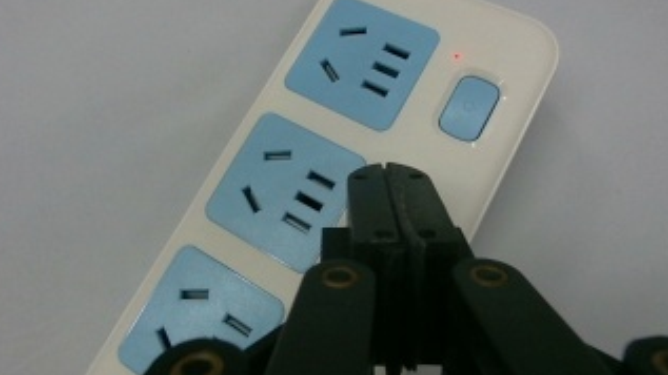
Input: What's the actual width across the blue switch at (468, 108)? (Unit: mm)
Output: About 12 mm.
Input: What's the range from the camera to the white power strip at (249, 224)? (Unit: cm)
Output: About 12.0 cm.
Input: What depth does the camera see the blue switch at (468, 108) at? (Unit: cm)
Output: About 12.0 cm.
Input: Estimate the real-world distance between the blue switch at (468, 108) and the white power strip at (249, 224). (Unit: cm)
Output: About 6.5 cm.
